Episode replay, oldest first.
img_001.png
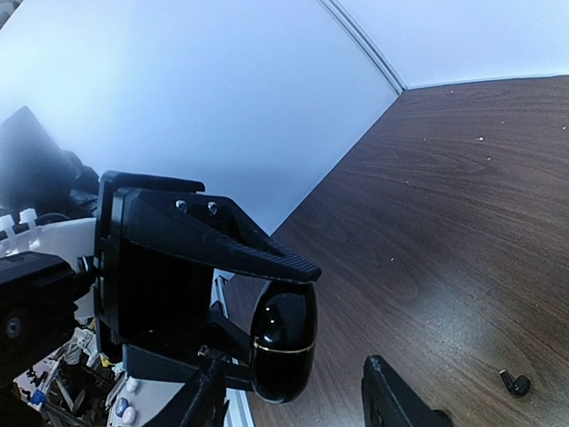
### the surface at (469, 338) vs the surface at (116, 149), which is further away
the surface at (116, 149)

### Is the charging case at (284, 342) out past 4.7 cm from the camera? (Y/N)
Y

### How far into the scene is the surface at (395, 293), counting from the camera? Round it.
about 34 cm

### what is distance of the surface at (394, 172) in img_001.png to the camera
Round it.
about 52 cm

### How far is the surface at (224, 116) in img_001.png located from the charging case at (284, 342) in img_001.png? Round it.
about 66 cm

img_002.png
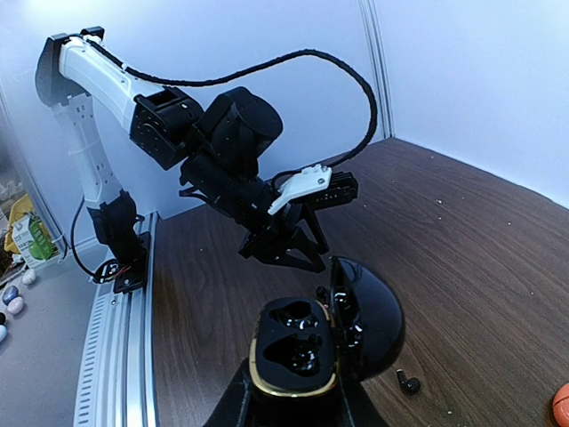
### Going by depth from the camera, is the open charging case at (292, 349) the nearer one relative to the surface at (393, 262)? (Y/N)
Y

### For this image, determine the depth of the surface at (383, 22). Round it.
about 70 cm

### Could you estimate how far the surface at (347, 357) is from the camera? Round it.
about 7 cm

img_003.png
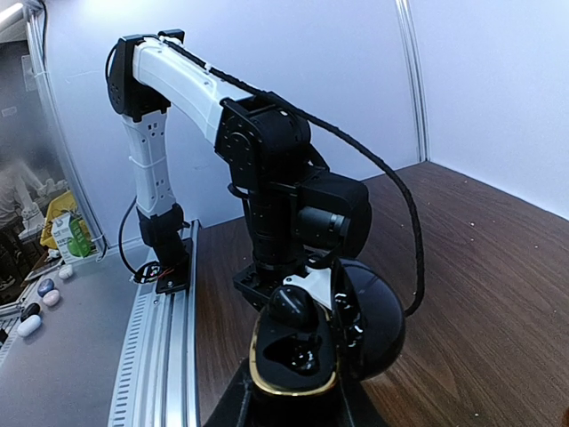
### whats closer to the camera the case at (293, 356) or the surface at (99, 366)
the case at (293, 356)

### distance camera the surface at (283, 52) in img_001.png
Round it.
about 67 cm

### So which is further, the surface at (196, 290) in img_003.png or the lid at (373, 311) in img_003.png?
the surface at (196, 290) in img_003.png

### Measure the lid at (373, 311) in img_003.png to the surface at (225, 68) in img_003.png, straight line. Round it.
about 72 cm

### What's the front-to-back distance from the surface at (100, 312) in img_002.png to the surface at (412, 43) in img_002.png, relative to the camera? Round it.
about 21 cm

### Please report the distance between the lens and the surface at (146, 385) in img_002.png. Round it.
about 30 cm

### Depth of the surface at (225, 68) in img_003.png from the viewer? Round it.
about 67 cm

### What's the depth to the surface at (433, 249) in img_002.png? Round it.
about 40 cm

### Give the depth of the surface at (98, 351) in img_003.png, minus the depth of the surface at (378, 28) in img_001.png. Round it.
-24 cm

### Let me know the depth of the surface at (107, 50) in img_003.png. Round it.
about 57 cm

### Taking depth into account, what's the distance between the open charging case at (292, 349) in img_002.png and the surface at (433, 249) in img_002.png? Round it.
about 39 cm

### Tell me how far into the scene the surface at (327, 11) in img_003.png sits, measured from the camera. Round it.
about 68 cm

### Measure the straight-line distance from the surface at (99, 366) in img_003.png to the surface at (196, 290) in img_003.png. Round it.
about 22 cm

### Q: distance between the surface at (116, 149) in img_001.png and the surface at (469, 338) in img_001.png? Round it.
about 73 cm

